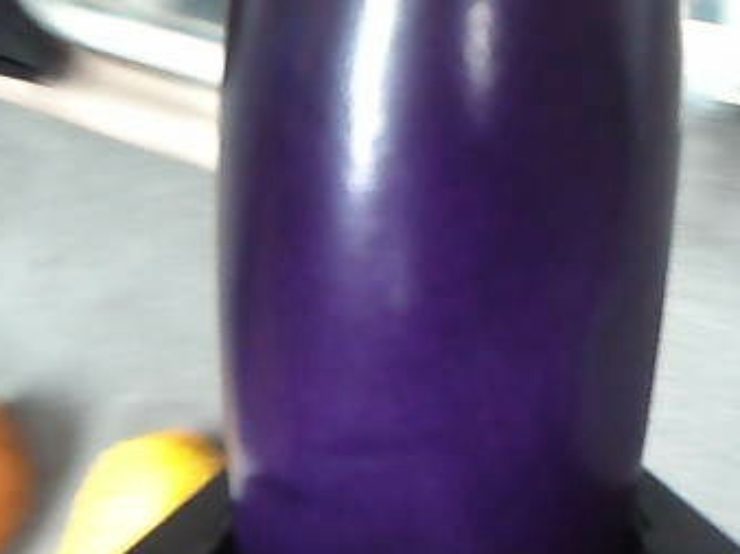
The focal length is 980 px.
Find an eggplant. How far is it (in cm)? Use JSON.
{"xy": [454, 82], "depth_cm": 7.1}
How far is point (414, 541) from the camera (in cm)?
8.0
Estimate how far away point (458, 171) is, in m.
0.072
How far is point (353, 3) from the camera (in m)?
0.071
